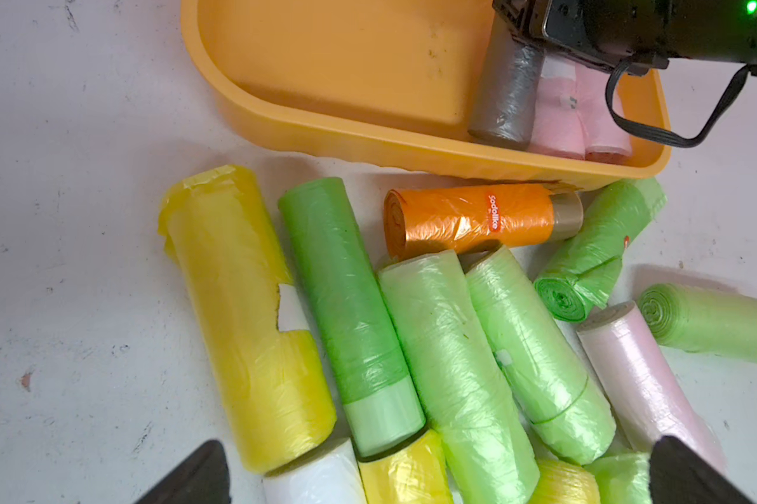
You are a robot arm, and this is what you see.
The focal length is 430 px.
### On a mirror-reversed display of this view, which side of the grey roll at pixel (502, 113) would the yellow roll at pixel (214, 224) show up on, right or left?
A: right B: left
A

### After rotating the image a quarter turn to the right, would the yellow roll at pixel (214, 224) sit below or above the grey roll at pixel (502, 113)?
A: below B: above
B

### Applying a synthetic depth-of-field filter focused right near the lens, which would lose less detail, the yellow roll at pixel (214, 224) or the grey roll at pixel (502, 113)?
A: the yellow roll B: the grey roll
A

